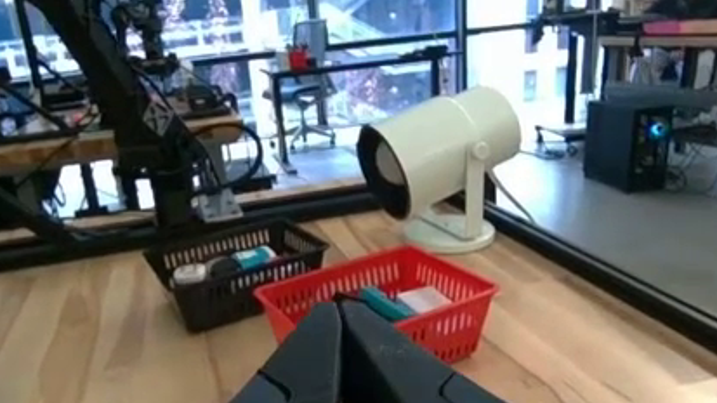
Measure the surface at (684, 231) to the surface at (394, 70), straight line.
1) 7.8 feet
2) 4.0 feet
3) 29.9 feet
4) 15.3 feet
1
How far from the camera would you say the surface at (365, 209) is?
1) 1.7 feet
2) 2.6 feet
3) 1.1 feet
2
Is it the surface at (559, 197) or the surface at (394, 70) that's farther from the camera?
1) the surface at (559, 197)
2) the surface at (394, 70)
2
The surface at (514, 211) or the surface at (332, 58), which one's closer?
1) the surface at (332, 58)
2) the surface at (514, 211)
2
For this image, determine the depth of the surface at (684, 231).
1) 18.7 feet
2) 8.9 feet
2
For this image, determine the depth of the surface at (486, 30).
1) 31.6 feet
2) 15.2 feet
2
